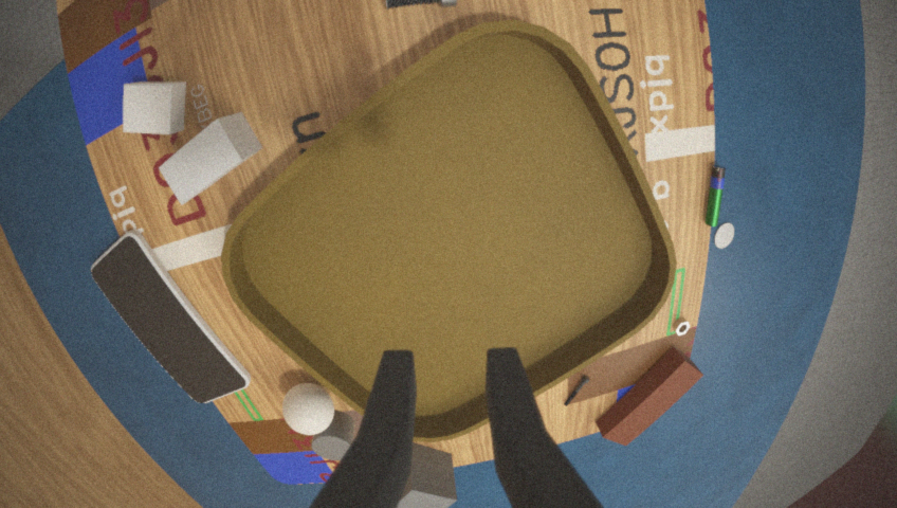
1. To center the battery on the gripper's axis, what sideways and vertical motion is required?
19.0 centimetres to the right; 0.9 centimetres up.
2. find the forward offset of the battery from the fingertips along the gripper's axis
15.4 centimetres.
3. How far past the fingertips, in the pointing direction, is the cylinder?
11.9 centimetres.
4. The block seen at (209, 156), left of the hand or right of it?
Left.
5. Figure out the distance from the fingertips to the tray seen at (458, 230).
14.9 centimetres.
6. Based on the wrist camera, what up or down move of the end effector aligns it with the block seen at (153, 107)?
7.2 centimetres up.
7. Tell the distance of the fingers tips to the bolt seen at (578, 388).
25.0 centimetres.
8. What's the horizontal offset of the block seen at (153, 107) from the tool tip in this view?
16.6 centimetres to the left.
